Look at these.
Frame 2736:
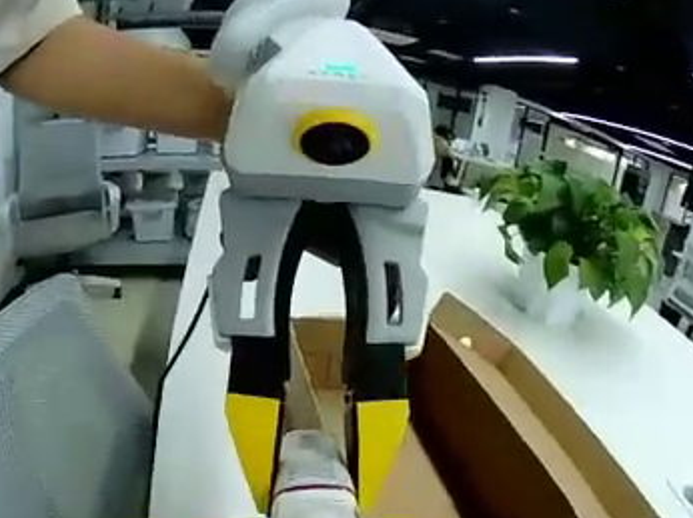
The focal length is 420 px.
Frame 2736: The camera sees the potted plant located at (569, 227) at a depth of 63 centimeters.
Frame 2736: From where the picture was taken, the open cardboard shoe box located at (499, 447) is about 30 centimeters away.
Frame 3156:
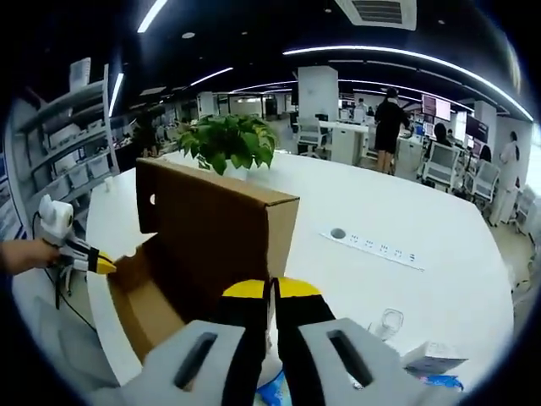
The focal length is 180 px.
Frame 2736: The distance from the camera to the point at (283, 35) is 13 centimeters.
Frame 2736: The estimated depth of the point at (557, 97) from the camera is 556 centimeters.
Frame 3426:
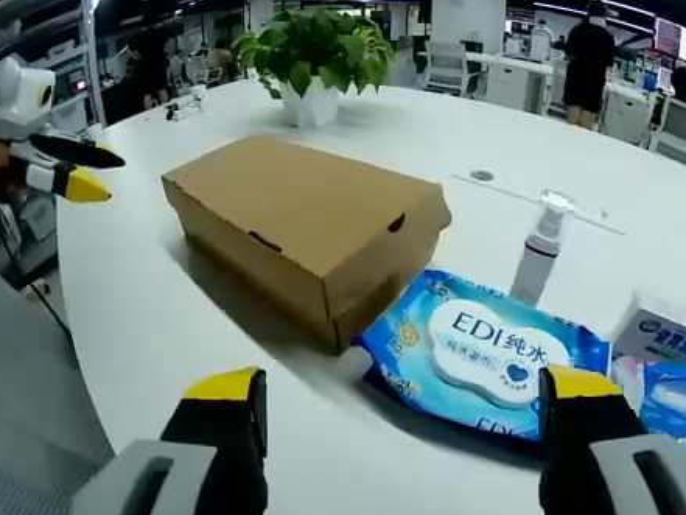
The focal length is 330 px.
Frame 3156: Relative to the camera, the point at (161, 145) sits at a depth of 461 centimeters.
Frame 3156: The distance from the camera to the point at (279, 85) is 515 centimeters.
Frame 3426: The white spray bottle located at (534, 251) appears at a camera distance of 22 centimeters.
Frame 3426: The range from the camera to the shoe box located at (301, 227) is 25 centimeters.
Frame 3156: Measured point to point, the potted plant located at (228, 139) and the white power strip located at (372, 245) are 54 centimeters apart.
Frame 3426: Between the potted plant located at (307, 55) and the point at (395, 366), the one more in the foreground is the point at (395, 366).
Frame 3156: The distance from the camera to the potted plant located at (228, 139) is 57 centimeters.
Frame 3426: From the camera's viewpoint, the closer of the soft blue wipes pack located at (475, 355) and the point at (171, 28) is the soft blue wipes pack located at (475, 355).
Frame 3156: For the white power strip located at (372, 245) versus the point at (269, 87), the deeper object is the point at (269, 87).
